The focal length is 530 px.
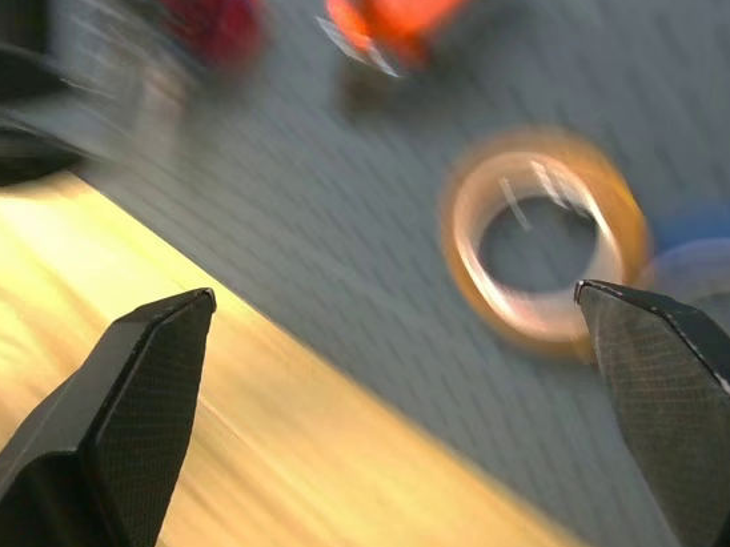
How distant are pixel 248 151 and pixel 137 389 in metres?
0.336

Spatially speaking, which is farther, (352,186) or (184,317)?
(352,186)

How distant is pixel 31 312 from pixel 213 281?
145mm

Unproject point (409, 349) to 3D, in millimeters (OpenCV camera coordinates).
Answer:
(30, 51, 357)

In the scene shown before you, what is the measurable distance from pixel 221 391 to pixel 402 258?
15.2cm

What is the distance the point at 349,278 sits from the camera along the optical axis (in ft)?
1.209

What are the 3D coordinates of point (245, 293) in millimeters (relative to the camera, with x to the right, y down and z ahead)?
(-100, 17, 436)

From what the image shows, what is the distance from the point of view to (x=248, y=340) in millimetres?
379

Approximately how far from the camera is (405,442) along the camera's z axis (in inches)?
13.33

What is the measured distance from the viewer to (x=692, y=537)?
0.242ft

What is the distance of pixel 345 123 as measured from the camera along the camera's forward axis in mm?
317

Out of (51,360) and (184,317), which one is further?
(51,360)

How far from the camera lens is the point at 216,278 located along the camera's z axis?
453mm

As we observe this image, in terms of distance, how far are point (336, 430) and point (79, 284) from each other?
254mm

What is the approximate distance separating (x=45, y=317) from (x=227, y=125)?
20.9 cm

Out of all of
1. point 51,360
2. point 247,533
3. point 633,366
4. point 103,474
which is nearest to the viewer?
point 103,474

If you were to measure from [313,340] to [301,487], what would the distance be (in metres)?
0.114

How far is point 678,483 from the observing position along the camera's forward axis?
3.03 inches

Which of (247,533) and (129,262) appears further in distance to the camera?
(129,262)

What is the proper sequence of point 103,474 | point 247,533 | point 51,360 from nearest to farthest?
point 103,474 < point 247,533 < point 51,360

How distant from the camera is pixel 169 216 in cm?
47.2

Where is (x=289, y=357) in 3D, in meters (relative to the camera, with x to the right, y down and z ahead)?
(-0.053, 0.059, 0.371)

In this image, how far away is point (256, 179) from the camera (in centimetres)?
39.1
